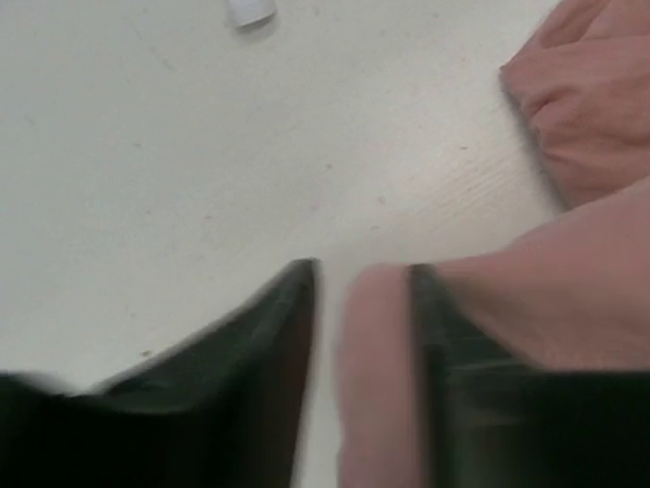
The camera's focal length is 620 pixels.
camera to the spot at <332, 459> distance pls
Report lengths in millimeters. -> Looks like 415 millimeters.
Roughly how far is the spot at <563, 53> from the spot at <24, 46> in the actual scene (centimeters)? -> ~41.7 centimeters
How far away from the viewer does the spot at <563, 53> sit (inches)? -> It's 14.3 inches away.
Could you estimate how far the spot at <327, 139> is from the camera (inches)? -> I'd estimate 17.2 inches.
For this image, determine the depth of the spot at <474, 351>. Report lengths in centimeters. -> 8.9 centimeters, roughly.
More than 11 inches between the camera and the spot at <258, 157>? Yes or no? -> yes
